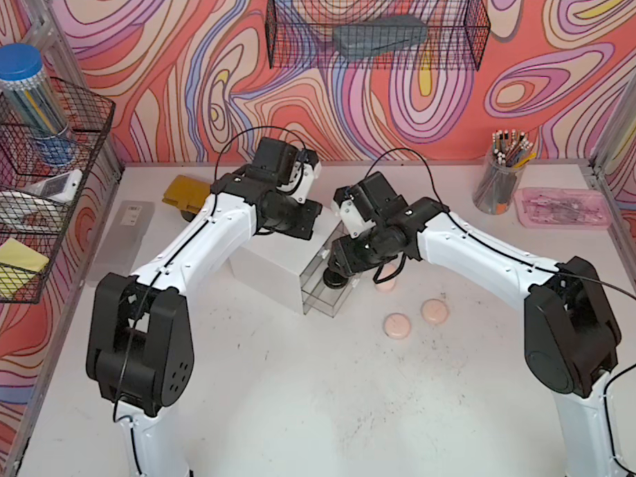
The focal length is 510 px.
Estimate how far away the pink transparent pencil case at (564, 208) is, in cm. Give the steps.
Actual size ≈ 22.7 cm
Edges: (516, 208), (611, 208)
Size in pixels = 611 − 516 = 95 px
Distance = focal length × actual size ÷ size in pixels = 510 × 22.7 ÷ 95 = 121.9 cm
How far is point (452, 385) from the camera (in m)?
0.891
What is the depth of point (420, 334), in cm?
95.1
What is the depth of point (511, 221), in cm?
111.9
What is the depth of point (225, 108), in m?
1.149
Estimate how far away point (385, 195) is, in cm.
75.5
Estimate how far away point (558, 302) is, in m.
0.531
